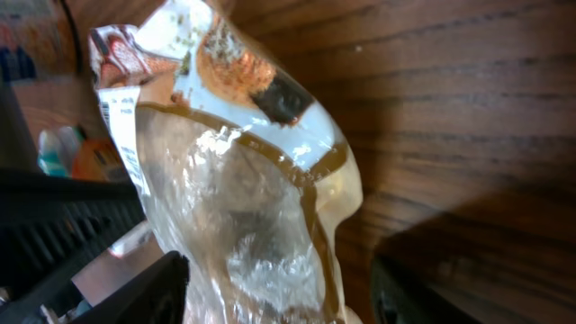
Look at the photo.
the snack bag at (237, 156) L/R: Left.
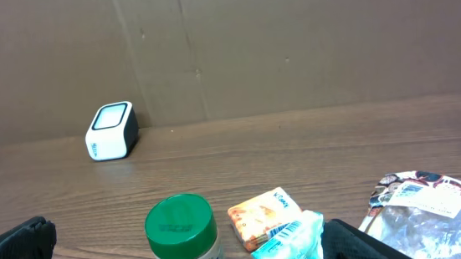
the jar L/R: Left.
